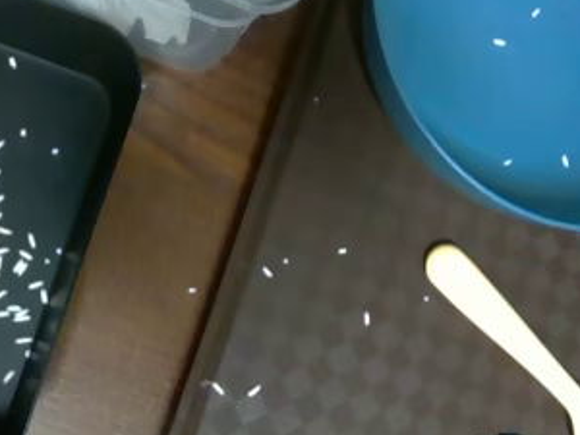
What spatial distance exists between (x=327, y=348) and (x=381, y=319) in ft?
0.101

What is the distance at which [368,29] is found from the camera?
0.301 metres

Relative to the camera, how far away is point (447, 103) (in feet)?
1.109

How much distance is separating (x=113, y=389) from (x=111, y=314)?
34 mm

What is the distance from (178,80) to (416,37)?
0.124 meters

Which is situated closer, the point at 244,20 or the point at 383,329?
the point at 244,20

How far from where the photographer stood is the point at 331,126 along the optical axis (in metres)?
0.317

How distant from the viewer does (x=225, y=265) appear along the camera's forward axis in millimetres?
293

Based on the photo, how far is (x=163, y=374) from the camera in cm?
27.8

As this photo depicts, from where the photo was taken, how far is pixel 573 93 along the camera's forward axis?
14.29 inches

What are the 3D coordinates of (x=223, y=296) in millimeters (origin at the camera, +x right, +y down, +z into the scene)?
(-31, 37, 288)

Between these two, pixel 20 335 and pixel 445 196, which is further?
pixel 445 196

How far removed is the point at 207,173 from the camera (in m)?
0.296

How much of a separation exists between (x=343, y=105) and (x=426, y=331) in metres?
0.118

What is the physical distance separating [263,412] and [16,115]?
176mm

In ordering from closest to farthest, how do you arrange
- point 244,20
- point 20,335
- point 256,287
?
point 244,20 → point 20,335 → point 256,287

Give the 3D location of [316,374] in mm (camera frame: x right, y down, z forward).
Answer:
(11, 74, 298)

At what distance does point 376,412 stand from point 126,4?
21.5cm

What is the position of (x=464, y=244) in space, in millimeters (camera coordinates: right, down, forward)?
(85, 14, 332)

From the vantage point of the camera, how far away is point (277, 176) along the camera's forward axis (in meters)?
0.304

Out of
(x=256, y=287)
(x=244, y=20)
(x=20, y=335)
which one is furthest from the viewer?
(x=256, y=287)

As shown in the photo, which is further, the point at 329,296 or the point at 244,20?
the point at 329,296

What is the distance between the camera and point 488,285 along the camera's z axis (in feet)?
1.074
